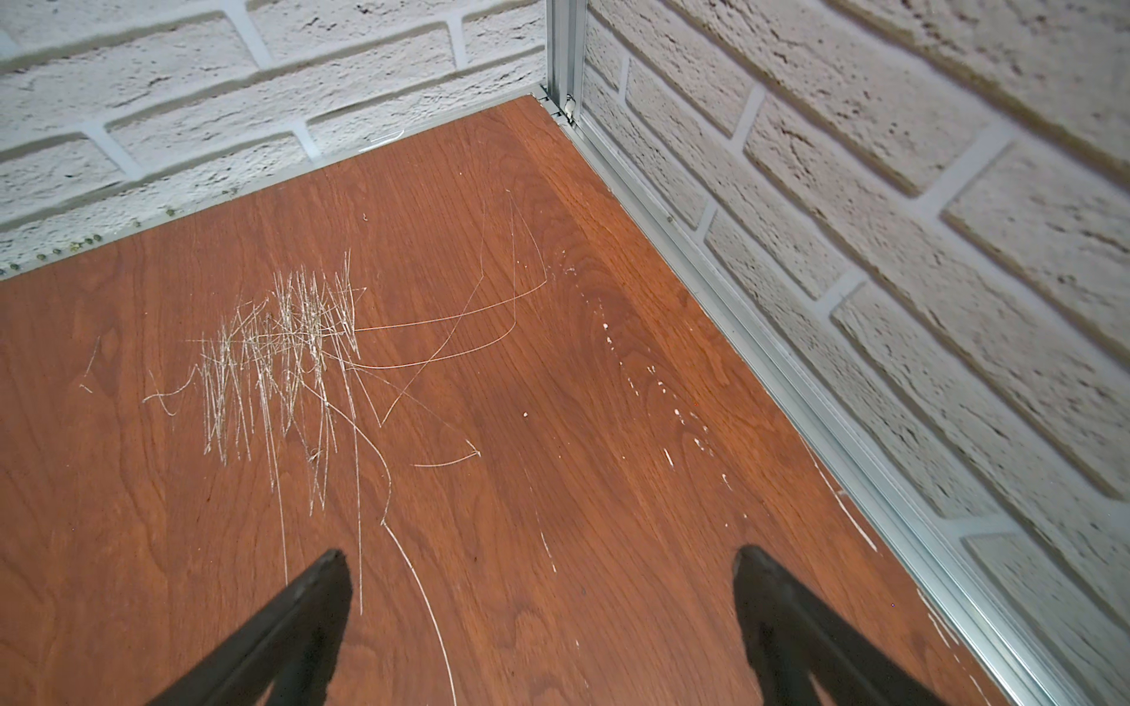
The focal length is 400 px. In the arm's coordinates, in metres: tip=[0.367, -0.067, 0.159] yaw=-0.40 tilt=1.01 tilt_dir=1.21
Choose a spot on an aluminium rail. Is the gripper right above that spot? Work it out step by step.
Aluminium rail: at (764, 361)
Where the gripper would land: (565, 592)
Error right in the image ≈ 0.151 m
Error up in the image ≈ 0.141 m
Image right, in the arm's axes = (cos(yaw), sin(yaw)) = (cos(-0.40), sin(-0.40)) = (0.921, -0.389)
Image up, in the arm's axes = (-sin(yaw), cos(yaw)) = (0.389, 0.921)
Move = error right * image right + error up * image up = 0.151 * (0.921, -0.389) + 0.141 * (0.389, 0.921) = (0.194, 0.071) m
Target = tip + move = (0.367, -0.067) + (0.194, 0.071) = (0.561, 0.004) m
Distance to move = sqrt(0.194^2 + 0.071^2) = 0.207 m
Lined up (within 0.02 m)? 0.207 >= 0.02, so no
